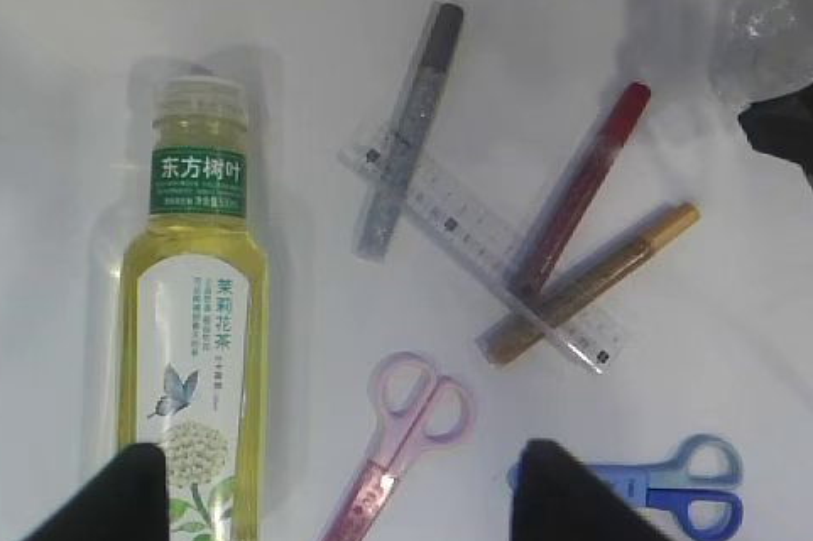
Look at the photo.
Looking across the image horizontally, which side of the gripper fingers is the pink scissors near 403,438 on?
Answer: Right
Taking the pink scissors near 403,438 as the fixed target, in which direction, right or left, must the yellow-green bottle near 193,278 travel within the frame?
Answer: Right
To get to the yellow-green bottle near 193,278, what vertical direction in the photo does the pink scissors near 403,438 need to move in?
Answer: Up
